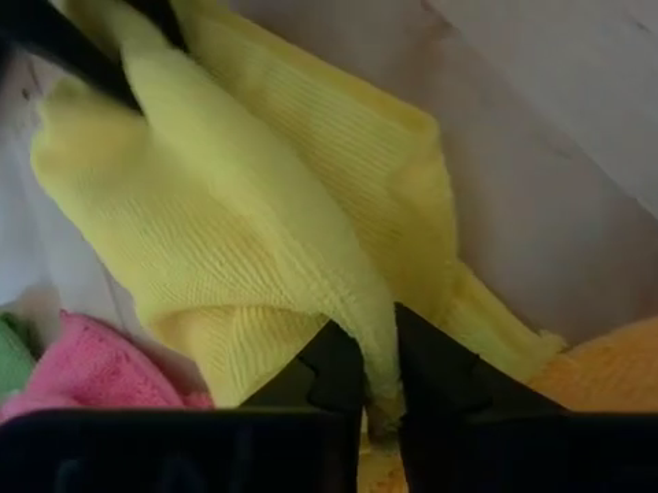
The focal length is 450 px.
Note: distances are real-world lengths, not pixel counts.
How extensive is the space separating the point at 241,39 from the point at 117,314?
143 mm

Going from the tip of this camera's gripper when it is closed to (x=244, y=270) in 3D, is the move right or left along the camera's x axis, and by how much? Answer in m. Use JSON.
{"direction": "left", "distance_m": 0.035}

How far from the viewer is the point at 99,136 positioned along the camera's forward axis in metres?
0.165

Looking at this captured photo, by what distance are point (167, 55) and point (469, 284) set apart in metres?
0.121

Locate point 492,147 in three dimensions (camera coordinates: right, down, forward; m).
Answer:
(0.044, -0.026, 0.117)

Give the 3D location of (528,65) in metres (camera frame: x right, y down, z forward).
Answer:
(0.051, -0.047, 0.113)

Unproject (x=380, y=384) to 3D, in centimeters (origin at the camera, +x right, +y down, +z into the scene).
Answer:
(1.0, 2.7, 8.5)

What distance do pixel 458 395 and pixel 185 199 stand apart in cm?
10.4

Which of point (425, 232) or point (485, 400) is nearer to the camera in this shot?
point (485, 400)

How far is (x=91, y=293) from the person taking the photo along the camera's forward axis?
0.233m

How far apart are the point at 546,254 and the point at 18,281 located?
12.23 inches

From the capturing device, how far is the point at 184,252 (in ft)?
0.427

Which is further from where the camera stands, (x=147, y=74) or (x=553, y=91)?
(x=147, y=74)

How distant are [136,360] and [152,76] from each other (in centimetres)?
11.7

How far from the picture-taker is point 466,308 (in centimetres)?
11.5

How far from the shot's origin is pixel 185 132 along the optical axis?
13.8 cm

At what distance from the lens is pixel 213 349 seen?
4.99 inches

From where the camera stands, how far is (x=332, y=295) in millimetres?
98

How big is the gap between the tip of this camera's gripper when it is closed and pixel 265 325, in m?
0.030

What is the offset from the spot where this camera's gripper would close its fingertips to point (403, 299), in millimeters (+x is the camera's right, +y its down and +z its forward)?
(7, -6, 11)

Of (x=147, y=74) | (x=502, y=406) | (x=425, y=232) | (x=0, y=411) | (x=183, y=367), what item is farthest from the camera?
(x=0, y=411)

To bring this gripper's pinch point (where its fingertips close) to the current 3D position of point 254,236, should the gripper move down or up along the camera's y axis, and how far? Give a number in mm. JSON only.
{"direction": "up", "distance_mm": 23}

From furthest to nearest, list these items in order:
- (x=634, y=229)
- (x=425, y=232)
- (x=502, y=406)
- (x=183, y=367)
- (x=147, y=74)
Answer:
(x=183, y=367) > (x=147, y=74) > (x=425, y=232) > (x=634, y=229) > (x=502, y=406)

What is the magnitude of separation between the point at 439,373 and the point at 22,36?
0.502 ft

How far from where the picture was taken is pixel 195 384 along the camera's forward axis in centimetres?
17.7

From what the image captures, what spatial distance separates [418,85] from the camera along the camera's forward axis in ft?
0.428

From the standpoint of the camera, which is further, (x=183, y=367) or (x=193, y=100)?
(x=183, y=367)
